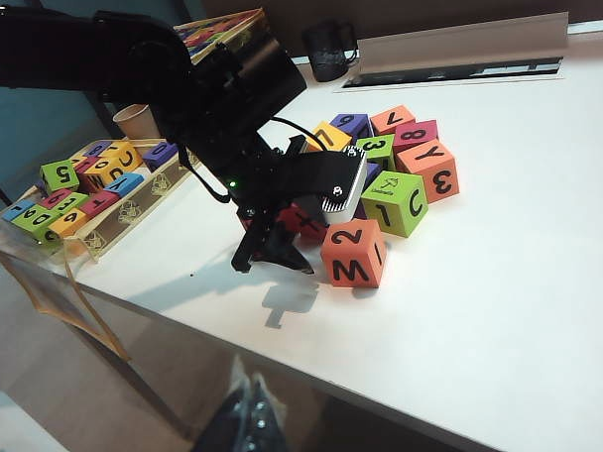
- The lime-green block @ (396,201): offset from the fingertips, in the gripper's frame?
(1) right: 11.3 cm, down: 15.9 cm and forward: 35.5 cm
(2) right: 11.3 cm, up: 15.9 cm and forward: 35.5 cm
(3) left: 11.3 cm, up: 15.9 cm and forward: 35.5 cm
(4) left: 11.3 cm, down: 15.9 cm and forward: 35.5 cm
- (1) right: 11.3 cm, down: 15.9 cm and forward: 35.5 cm
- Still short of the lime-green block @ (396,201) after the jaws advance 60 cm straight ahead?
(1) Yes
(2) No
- (2) No
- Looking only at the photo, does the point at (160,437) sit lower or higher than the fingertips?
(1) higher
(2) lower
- (2) lower
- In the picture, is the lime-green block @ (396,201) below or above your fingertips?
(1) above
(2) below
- (1) above
